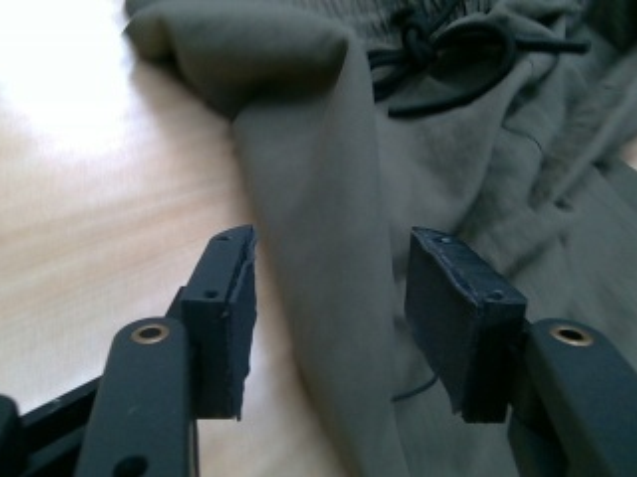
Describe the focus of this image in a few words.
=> Soft and somewhat blurry.
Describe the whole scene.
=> A grey-green piece of clothing with a gathered waistband and a tied cord lies on a pale, wood-look surface. Two dark gripper fingers reach in from the bottom of the view, on either side of a fold in the fabric.
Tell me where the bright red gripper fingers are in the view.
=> The gripper fingers are black or very dark, not bright red, and they are at the lower left and lower right.
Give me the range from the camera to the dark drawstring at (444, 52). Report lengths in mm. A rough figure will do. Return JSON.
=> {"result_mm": 255}
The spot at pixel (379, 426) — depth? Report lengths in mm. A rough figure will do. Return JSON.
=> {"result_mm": 118}
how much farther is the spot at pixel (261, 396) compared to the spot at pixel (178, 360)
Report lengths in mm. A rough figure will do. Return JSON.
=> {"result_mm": 85}
